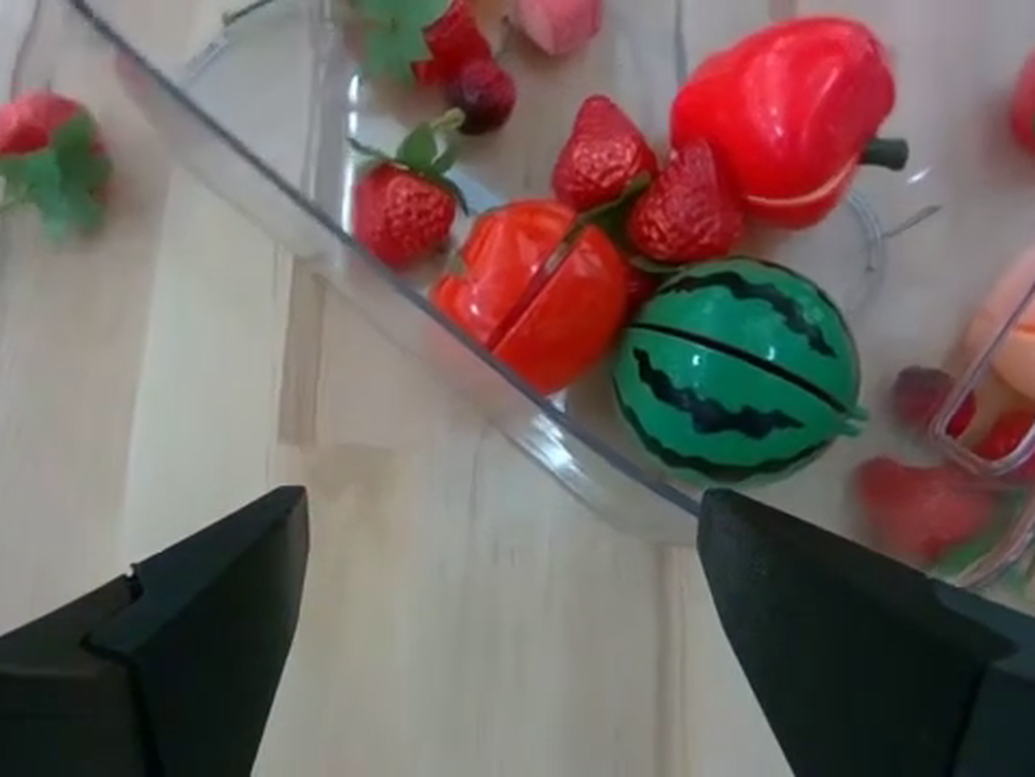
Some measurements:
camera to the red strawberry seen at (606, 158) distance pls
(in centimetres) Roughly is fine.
21
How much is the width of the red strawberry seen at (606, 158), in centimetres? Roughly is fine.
3
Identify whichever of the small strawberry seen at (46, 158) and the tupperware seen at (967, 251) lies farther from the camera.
tupperware
